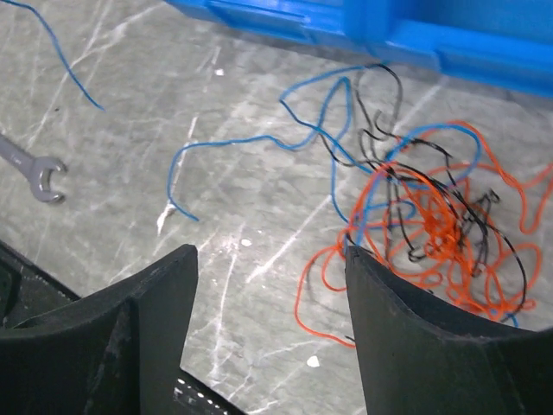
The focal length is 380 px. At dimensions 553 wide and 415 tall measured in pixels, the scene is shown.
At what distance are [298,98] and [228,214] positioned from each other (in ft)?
0.360

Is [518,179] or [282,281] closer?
[518,179]

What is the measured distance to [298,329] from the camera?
292 mm

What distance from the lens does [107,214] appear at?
36.8 cm

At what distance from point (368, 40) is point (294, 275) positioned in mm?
173

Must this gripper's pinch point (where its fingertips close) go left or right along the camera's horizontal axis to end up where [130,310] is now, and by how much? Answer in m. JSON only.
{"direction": "left", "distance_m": 0.030}

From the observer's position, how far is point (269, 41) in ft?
0.963

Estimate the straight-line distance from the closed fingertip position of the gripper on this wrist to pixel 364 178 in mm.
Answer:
141

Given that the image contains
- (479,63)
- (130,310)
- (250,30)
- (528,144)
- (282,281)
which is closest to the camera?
(130,310)

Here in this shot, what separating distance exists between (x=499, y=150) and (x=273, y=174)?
0.157 meters

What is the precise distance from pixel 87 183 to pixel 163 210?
0.099 metres

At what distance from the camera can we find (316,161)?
28.2 centimetres

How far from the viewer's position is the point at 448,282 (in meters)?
0.248

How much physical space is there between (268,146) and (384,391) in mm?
229

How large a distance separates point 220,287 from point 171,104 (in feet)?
0.545

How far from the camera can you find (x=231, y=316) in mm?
316

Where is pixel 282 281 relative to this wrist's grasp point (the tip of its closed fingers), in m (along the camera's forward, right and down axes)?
(0.147, 0.008, 0.040)

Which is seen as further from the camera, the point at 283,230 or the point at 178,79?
the point at 178,79

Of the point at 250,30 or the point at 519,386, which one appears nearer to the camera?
the point at 519,386

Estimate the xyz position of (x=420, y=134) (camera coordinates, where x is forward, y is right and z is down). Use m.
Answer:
(0.252, 0.098, -0.050)

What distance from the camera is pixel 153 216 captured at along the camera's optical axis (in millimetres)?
345

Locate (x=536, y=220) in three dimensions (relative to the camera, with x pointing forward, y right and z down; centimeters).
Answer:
(22.7, 16.1, 0.8)

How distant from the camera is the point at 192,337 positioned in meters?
0.333

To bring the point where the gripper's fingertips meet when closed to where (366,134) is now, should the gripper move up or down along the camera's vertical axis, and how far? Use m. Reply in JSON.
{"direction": "up", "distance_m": 0.070}

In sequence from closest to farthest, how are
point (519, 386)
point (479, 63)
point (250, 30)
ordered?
point (519, 386), point (479, 63), point (250, 30)

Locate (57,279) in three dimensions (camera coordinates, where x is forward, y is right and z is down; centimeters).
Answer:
(40.0, -23.3, 7.7)

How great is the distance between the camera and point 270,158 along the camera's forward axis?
0.973 feet
